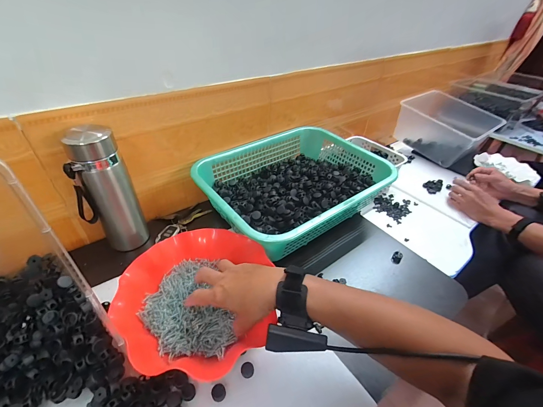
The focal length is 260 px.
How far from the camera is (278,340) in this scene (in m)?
0.30

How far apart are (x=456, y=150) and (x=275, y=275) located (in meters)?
1.01

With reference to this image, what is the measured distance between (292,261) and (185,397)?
0.28 metres

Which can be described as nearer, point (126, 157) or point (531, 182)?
point (126, 157)

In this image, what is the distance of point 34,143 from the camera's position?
0.40 meters

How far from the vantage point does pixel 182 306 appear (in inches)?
15.28

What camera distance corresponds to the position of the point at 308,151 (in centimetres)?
74.7

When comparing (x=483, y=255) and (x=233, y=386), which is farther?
(x=483, y=255)

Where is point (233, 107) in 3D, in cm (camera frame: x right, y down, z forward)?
(-8.5, -21.1, 57.9)

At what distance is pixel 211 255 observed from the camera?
45.8 centimetres

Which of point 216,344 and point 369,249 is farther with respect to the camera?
point 369,249

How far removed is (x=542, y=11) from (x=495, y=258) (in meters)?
1.63

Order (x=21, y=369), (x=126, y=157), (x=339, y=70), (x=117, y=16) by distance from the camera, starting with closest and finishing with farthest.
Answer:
(x=21, y=369), (x=126, y=157), (x=339, y=70), (x=117, y=16)

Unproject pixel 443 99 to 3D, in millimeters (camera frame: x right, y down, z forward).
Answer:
(783, -475, 1198)

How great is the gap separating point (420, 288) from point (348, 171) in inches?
11.27

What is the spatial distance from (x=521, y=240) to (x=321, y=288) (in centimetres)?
76.0

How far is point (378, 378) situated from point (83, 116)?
0.59 meters

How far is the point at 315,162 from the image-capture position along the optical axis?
2.290 ft

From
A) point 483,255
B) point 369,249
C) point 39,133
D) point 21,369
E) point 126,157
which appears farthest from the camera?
point 483,255

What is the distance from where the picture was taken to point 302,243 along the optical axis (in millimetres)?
501

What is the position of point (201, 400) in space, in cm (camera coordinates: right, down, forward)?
(-8.6, 24.3, 32.3)

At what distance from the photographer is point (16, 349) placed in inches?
12.77

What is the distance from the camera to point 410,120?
3.424 feet
